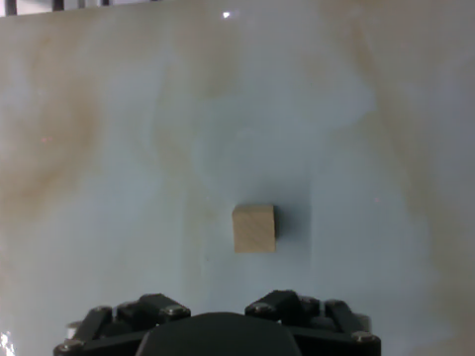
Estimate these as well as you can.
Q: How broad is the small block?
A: 31 millimetres
